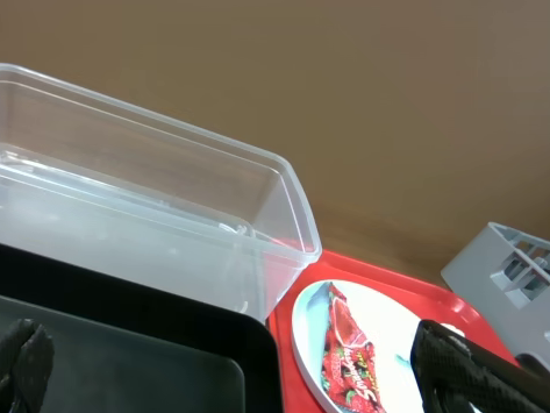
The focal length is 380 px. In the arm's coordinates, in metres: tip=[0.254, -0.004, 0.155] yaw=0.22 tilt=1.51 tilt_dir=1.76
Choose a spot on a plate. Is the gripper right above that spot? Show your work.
Plate: pixel (387, 321)
Going straight down, the gripper lands: below the picture
Gap right in the picture ≈ 0.236 m
Gap up in the picture ≈ 0.218 m
Picture right, in the arm's axes = (cos(yaw), sin(yaw)) = (cos(0.22), sin(0.22)) = (0.976, 0.218)
Picture up, in the arm's axes = (-sin(yaw), cos(yaw)) = (-0.218, 0.976)
Move = gap right * picture right + gap up * picture up = 0.236 * (0.976, 0.218) + 0.218 * (-0.218, 0.976) = (0.183, 0.264) m
New position = tip + move = (0.254, -0.004) + (0.183, 0.264) = (0.437, 0.260) m
Distance to move = sqrt(0.183^2 + 0.264^2) = 0.321 m
Lined up (within 0.02 m)? 0.321 >= 0.02, so no
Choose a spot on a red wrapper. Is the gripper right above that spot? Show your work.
Red wrapper: pixel (349, 372)
Going straight down, the gripper lands: below the picture
Gap right in the picture ≈ 0.162 m
Gap up in the picture ≈ 0.135 m
Picture right, in the arm's axes = (cos(yaw), sin(yaw)) = (cos(0.22), sin(0.22)) = (0.976, 0.218)
Picture up, in the arm's axes = (-sin(yaw), cos(yaw)) = (-0.218, 0.976)
Move = gap right * picture right + gap up * picture up = 0.162 * (0.976, 0.218) + 0.135 * (-0.218, 0.976) = (0.129, 0.167) m
New position = tip + move = (0.254, -0.004) + (0.129, 0.167) = (0.383, 0.163) m
Distance to move = sqrt(0.129^2 + 0.167^2) = 0.211 m
Lined up (within 0.02 m)? 0.211 >= 0.02, so no
